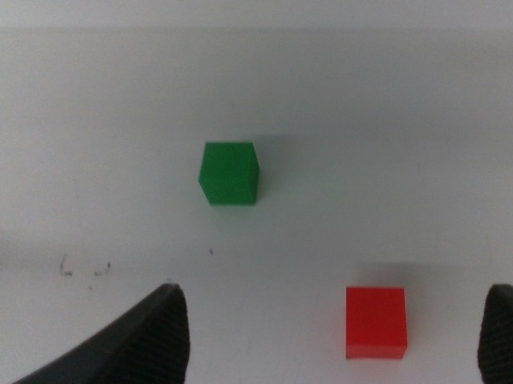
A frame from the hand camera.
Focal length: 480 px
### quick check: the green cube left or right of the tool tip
Left

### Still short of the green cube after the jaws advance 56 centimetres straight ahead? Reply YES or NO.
NO

